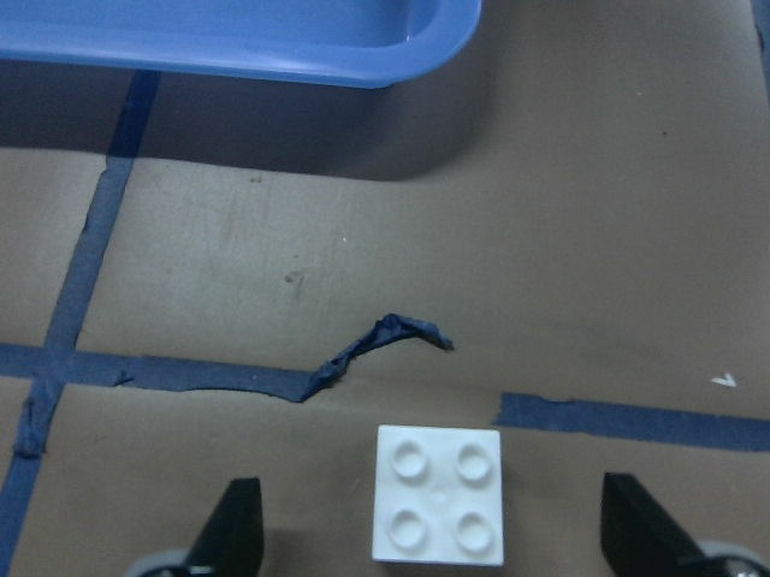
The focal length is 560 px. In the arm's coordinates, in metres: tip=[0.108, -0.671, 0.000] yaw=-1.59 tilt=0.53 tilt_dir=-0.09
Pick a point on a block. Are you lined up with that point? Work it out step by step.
Block: pixel (438, 493)
Where the gripper would land: (428, 489)
Gap right in the picture: about 0.000 m
Gap up in the picture: about -0.002 m
Picture right, in the arm's axes = (cos(yaw), sin(yaw)) = (cos(-1.59), sin(-1.59)) = (-0.019, -1.000)
Picture up, in the arm's axes = (-sin(yaw), cos(yaw)) = (1.000, -0.019)
Move = gap right * picture right + gap up * picture up = 0.000 * (-0.019, -1.000) + (-0.002) * (1.000, -0.019) = (-0.002, 0.000) m
Goal = tip + move = (0.108, -0.671) + (-0.002, 0.000) = (0.106, -0.671) m
Distance to move = sqrt((-0.002)^2 + 0.000^2) = 0.002 m
Lined up (within 0.02 m)? 0.002 < 0.02, so yes
